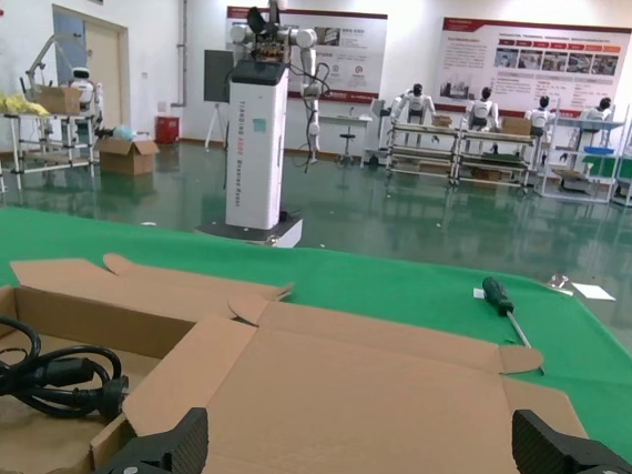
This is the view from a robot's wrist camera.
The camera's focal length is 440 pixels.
Looking at this photo, what's the depth of the surface at (132, 77)? Use cm.
The scene depth at the surface at (132, 77) is 621 cm.

What's the distance to the surface at (38, 17) from the camera position? Use cm.
The surface at (38, 17) has a depth from the camera of 503 cm.

Could you estimate how far the surface at (532, 112) is from the camera? Use cm.
The surface at (532, 112) sits 570 cm from the camera.

How much distance separates the camera from the surface at (517, 154)? Use cm.
Looking through the camera, the surface at (517, 154) is about 578 cm away.

Depth reading at the surface at (30, 392)? Use cm.
The depth of the surface at (30, 392) is 36 cm.

